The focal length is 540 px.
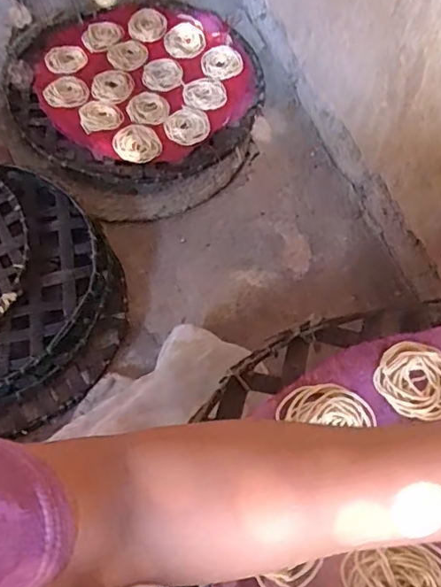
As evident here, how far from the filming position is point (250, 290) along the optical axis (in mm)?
737

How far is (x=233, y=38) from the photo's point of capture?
96.1 cm

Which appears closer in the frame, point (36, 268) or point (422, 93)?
point (422, 93)

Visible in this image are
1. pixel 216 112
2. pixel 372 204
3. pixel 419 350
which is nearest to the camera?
pixel 419 350

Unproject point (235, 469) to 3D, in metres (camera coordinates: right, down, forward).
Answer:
(0.007, 0.088, 0.263)

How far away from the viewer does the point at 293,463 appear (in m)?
0.26

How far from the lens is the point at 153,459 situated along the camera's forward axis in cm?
26.7

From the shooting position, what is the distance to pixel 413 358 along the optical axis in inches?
16.12

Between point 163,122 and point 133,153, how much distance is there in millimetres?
80

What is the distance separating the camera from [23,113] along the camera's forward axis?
87.3cm

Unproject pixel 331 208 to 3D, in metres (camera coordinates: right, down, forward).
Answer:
(0.163, -0.123, 0.799)

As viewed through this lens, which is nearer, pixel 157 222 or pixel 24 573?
pixel 24 573

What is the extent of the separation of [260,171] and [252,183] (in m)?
0.03

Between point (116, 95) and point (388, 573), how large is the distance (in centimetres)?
79.9

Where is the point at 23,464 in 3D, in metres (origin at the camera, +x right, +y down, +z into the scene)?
(-0.085, 0.074, 0.229)

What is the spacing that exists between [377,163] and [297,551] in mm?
606

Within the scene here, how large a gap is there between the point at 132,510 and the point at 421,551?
0.21 m

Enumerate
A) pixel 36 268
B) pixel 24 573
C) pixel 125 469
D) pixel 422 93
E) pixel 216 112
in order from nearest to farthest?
1. pixel 24 573
2. pixel 125 469
3. pixel 422 93
4. pixel 36 268
5. pixel 216 112

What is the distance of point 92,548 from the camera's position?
0.24 meters

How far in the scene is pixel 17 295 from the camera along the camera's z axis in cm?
68.1

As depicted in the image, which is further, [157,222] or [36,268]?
[157,222]

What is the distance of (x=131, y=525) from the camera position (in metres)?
0.25

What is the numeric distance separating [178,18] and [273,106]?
0.25 metres
